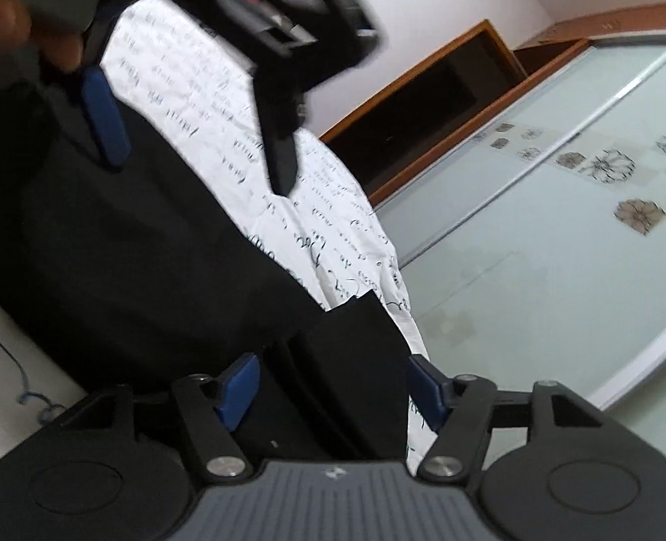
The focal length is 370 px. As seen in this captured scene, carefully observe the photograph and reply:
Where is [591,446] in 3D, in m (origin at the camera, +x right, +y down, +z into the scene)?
(0.049, 0.033, 0.052)

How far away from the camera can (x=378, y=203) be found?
183.2 centimetres

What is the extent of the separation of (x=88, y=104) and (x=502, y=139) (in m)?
1.535

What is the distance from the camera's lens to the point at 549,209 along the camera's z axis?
2.625 ft

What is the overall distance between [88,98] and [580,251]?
0.795 meters

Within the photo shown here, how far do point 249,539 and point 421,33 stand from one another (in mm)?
3044

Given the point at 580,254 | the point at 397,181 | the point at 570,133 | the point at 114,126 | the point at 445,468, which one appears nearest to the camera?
the point at 445,468

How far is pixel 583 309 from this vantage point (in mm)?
538

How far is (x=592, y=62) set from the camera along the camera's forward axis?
1211 mm

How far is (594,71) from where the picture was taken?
113.7cm

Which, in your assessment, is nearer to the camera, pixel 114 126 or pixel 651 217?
pixel 114 126

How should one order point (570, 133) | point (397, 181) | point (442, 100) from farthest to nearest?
point (442, 100), point (397, 181), point (570, 133)

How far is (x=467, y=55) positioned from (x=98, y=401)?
3.213 meters

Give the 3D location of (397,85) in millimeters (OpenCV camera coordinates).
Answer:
(493, -1426, 2565)

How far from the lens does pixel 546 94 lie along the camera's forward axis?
134.0 centimetres

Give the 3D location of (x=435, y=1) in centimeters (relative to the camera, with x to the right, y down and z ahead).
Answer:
(77.4, -207.3, 221.3)

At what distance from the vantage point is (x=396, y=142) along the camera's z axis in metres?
3.484

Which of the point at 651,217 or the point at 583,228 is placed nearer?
the point at 651,217

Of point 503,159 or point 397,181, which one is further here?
point 397,181

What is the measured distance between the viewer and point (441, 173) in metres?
1.528

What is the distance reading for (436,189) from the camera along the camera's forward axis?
1430 millimetres

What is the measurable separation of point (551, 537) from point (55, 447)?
8.5cm

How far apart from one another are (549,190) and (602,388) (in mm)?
619
